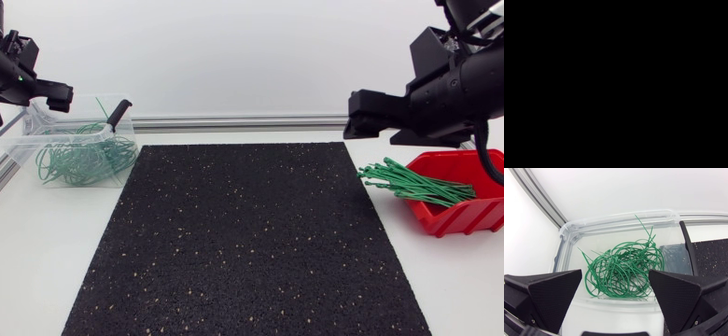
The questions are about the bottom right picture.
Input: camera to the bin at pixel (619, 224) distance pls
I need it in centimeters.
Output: Around 39.4 centimeters.
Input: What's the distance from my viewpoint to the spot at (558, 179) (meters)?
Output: Around 0.237 meters.
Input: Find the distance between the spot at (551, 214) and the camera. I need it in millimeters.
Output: Around 326 millimeters.
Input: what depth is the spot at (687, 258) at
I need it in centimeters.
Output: Around 29.0 centimeters.
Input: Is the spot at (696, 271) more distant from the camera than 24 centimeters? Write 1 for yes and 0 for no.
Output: 0
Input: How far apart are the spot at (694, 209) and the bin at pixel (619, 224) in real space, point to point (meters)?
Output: Around 0.326 meters.
